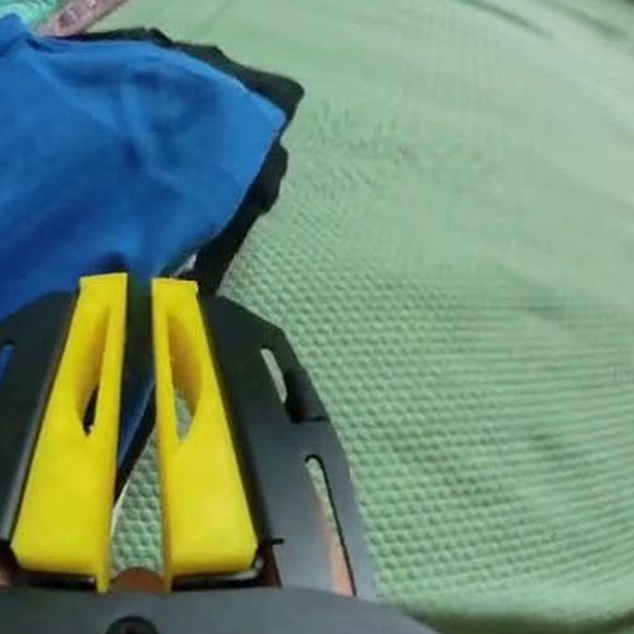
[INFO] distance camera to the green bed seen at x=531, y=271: 30.3 cm.
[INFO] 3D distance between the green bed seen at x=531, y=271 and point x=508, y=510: 15.3 cm.
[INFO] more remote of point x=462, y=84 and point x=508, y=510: Point x=462, y=84.
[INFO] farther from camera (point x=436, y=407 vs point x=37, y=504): Point x=436, y=407.
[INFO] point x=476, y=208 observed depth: 32.3 cm.
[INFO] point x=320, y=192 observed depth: 30.6 cm.
